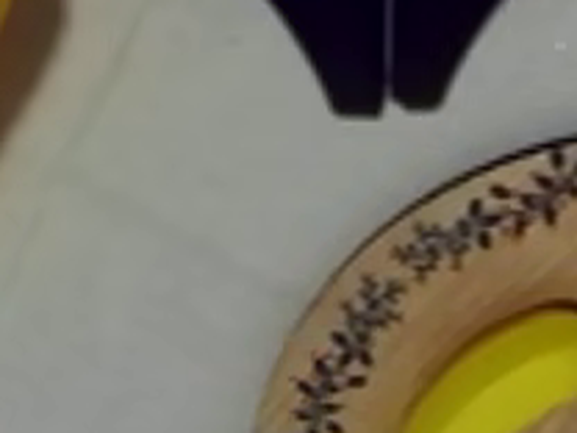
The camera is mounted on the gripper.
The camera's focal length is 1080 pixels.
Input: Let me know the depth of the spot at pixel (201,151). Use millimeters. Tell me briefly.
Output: Roughly 385 millimeters from the viewpoint.
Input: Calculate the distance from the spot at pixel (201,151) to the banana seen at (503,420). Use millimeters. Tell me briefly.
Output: 142 millimeters
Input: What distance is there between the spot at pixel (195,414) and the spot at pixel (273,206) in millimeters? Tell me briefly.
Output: Best guess: 95 millimeters.
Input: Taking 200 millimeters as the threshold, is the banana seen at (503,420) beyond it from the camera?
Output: Yes.
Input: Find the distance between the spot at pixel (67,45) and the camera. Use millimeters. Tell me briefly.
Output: Close to 380 millimeters.
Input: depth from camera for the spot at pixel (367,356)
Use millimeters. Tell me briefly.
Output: About 386 millimeters from the camera.
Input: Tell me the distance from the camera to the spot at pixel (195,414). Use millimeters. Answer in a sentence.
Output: The depth is 423 millimeters.
